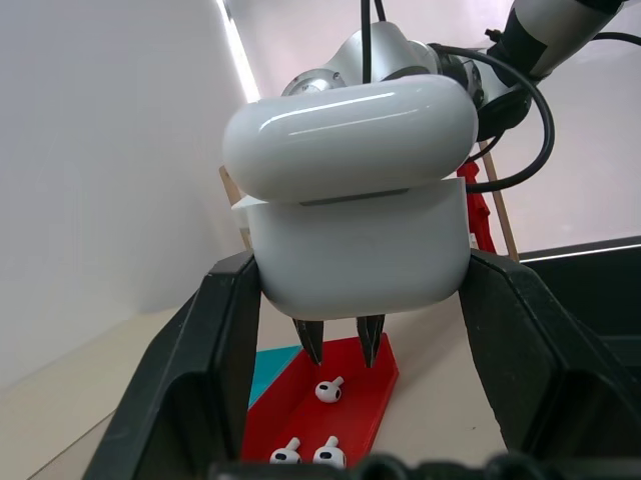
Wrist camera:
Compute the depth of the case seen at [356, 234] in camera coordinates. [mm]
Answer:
83 mm.
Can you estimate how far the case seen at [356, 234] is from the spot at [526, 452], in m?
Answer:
0.050 m.
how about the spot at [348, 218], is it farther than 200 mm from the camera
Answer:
No.
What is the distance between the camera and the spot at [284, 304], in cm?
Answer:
8.7 cm.
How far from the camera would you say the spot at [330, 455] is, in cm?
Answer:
20.9 cm.
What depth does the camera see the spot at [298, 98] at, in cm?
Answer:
7.3 cm.
